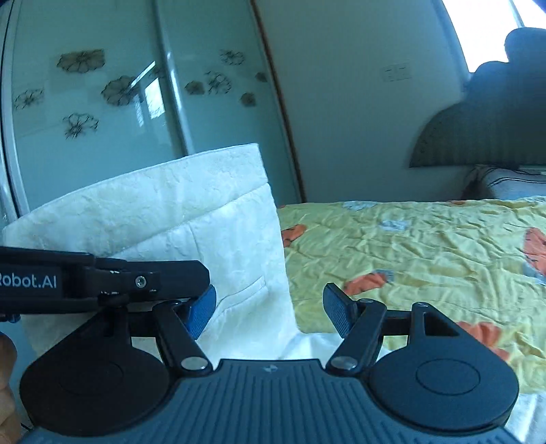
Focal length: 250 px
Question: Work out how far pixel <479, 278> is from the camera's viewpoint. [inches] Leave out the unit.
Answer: 11.3

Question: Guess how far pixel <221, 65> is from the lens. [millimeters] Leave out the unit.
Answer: 1140

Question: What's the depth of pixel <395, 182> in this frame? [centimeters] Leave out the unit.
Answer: 133.9

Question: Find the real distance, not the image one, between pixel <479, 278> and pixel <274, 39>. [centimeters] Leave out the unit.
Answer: 176.8

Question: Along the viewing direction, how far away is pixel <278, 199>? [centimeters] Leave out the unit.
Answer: 153.5

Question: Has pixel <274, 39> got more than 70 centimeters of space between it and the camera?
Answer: yes

